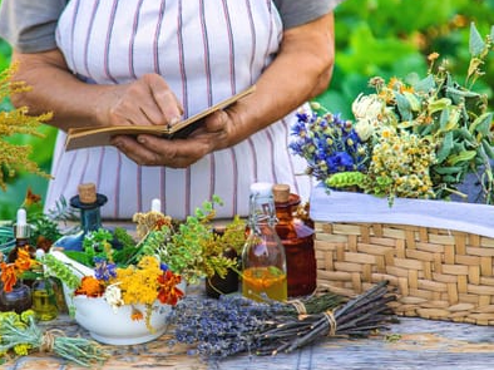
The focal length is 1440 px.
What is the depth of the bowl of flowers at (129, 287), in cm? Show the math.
Endpoints: (68, 307), (245, 233)
Actual span ≈ 27.8 cm
Span in pixels = √((245 − 68)² + (307 − 233)²) = 192 px
Distance = focal length × actual span / span in pixels = 1440 × 27.8 / 192 = 208.5 cm
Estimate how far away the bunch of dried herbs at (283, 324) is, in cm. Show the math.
Endpoints: (172, 332), (394, 313)
Actual span ≈ 32.0 cm
Span in pixels = √((394 − 172)² + (332 − 313)²) = 223 px
Distance = focal length × actual span / span in pixels = 1440 × 32.0 / 223 = 206.6 cm
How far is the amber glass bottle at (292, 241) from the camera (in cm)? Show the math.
Endpoints: (287, 184), (306, 296)
Actual span ≈ 17.4 cm
Span in pixels = √((306 − 287)² + (296 − 184)²) = 114 px
Distance = focal length × actual span / span in pixels = 1440 × 17.4 / 114 = 219.8 cm
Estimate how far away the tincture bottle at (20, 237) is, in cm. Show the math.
Endpoints: (24, 207), (14, 261)
Actual span ≈ 8.4 cm
Span in pixels = √((24 − 14)² + (261 − 207)²) = 55 px
Distance = focal length × actual span / span in pixels = 1440 × 8.4 / 55 = 219.9 cm
